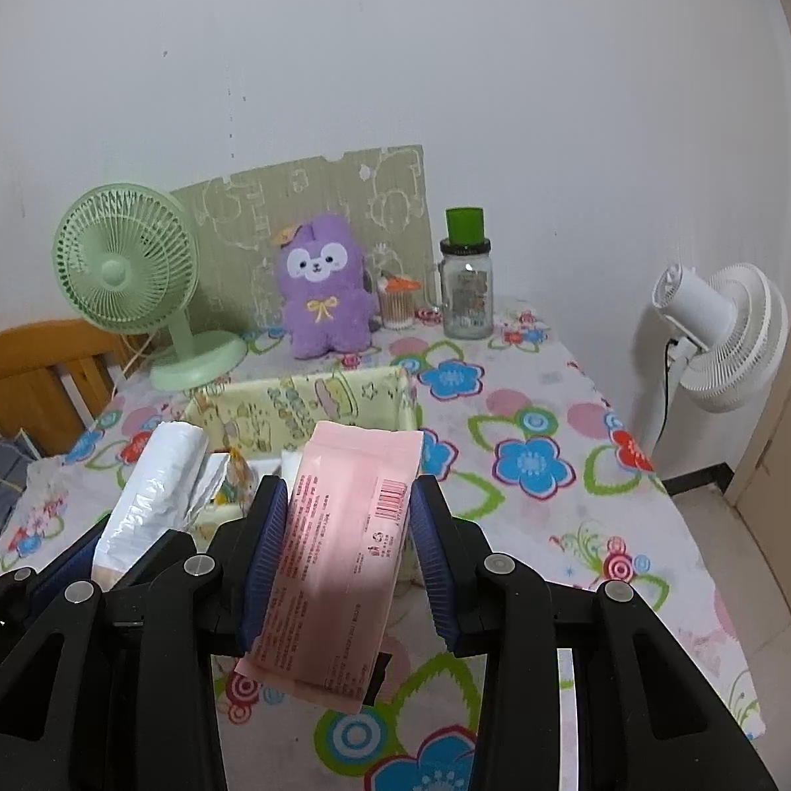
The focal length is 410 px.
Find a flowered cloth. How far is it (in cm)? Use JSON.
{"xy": [529, 455], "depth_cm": 36.1}
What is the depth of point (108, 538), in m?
0.112
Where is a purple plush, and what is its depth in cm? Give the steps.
Pixel: (327, 309)
Edge pixels: (281, 292), (362, 279)
Span in the image = sqrt((362 - 281)^2 + (292 - 279)^2) = 82 px
Real span: about 12.2 cm
Depth = focal length * real span / span in the image = 410 * 12.2 / 82 = 61.0 cm
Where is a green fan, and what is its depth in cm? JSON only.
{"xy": [125, 249], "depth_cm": 42.7}
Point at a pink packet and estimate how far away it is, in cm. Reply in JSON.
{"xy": [316, 646], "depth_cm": 9.6}
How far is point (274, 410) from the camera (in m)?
0.370
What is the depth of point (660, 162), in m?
0.505
